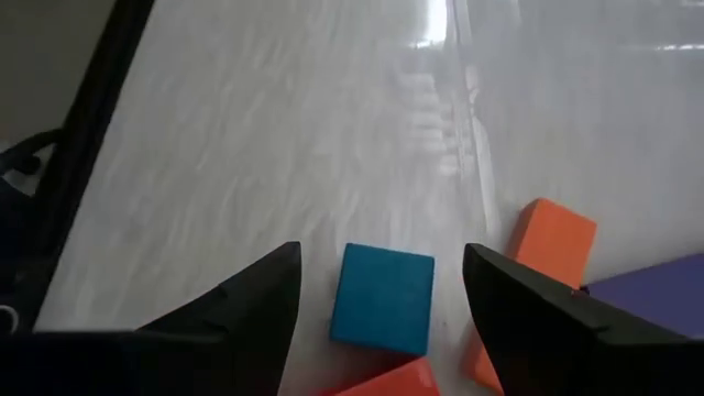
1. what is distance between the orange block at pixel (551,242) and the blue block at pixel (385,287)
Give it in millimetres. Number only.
68
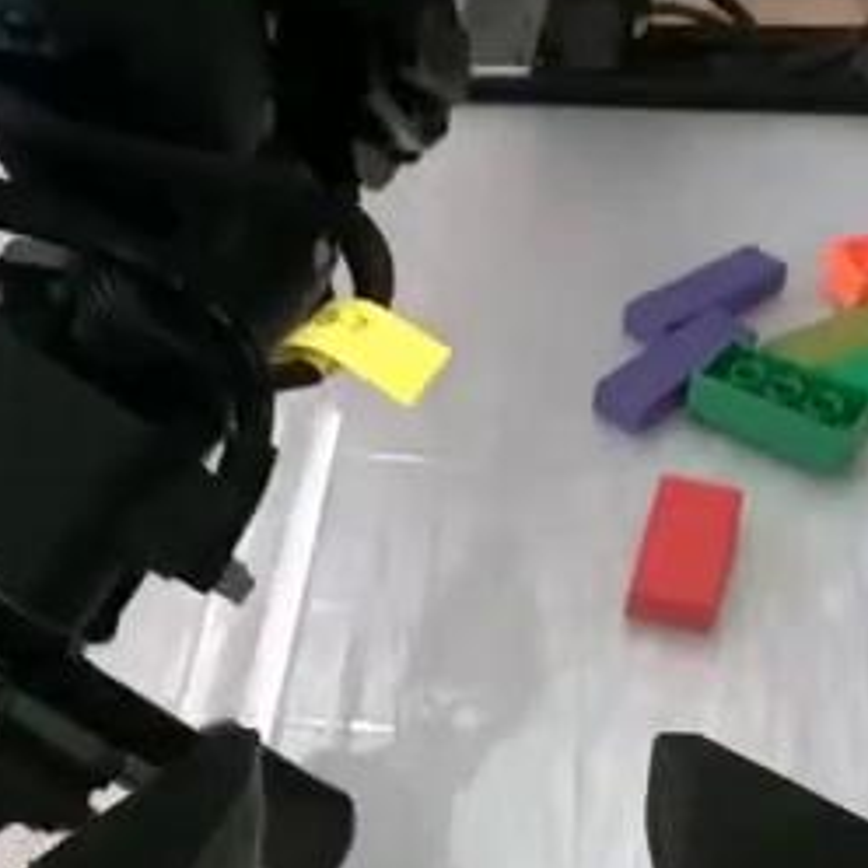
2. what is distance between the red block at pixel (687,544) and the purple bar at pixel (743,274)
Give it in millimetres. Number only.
170
